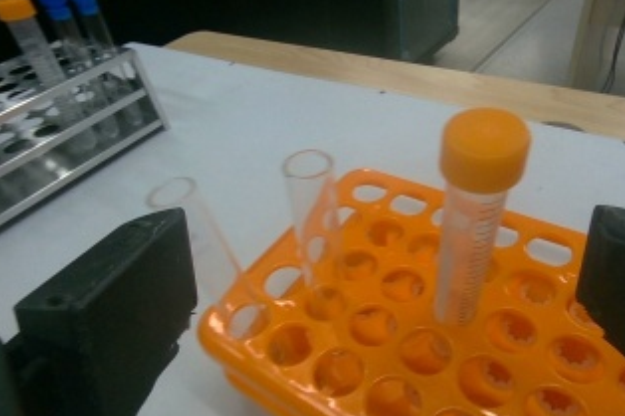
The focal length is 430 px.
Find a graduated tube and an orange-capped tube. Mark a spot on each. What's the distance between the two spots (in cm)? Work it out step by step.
Graduated tube: pixel (307, 166), depth ≈ 13.1 cm
Orange-capped tube: pixel (486, 138), depth ≈ 10.1 cm
Difference in the image plane ≈ 4.5 cm
Depth difference = 13.1 - 10.1 = 3.0 cm
Distance = √(difference in the image plane² + depth difference²) = √(4.5² + 3.0²) = 5.4 cm
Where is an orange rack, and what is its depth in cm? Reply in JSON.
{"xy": [504, 393], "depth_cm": 14.2}
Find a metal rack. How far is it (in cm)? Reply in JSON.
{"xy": [8, 158], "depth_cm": 30.4}
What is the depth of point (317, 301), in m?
0.177
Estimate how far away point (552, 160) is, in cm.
29.8
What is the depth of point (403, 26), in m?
1.574
